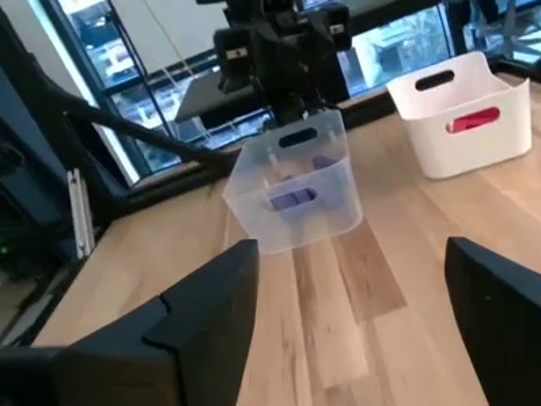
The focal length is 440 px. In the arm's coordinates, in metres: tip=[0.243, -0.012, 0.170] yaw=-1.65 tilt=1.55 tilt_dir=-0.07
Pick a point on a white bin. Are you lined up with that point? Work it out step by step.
White bin: pixel (462, 110)
Spot straight below the gripper: below the image
Error right in the image ≈ 0.118 m
Error up in the image ≈ 0.361 m
Image right, in the arm's axes = (cos(yaw), sin(yaw)) = (cos(-1.65), sin(-1.65)) = (-0.079, -0.997)
Image up, in the arm's axes = (-sin(yaw), cos(yaw)) = (0.997, -0.079)
Move = error right × image right + error up × image up = 0.118 × (-0.079, -0.997) + 0.361 × (0.997, -0.079) = (0.351, -0.146) m
Goal = tip + move = (0.243, -0.012) + (0.351, -0.146) = (0.594, -0.158) m
Distance to move = √(0.351² + (-0.146)²) = 0.380 m
Lined up (within 0.02 m)? 0.380 ≥ 0.02, so no
